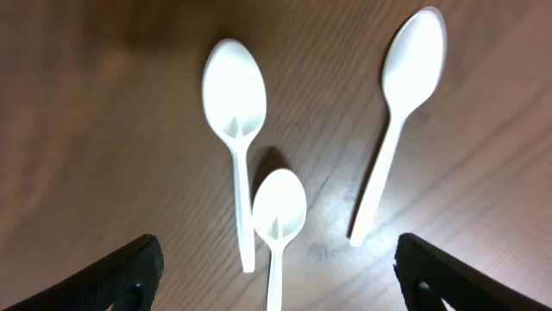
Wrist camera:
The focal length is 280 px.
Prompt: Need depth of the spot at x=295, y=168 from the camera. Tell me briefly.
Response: The z-distance from the camera to the spot at x=295, y=168 is 19.6 centimetres.

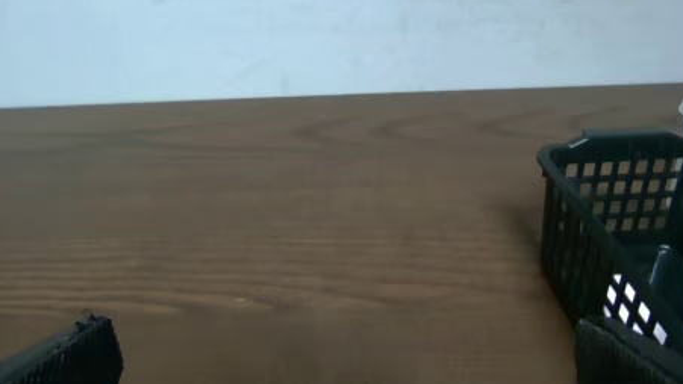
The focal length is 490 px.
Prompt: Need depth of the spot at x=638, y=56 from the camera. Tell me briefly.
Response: The z-distance from the camera to the spot at x=638, y=56 is 59.5 centimetres.

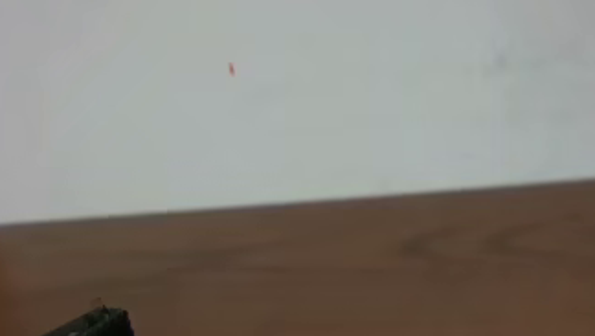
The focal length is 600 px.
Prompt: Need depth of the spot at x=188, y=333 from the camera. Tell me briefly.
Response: The z-distance from the camera to the spot at x=188, y=333 is 54.1 centimetres.

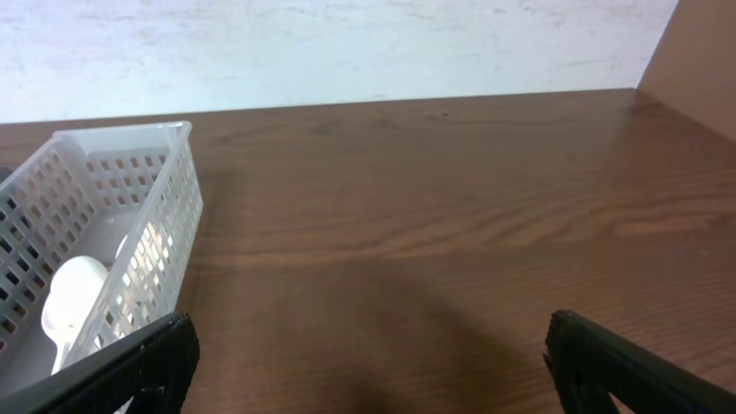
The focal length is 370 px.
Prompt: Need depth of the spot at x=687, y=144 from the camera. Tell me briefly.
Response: The z-distance from the camera to the spot at x=687, y=144 is 49.0 centimetres.

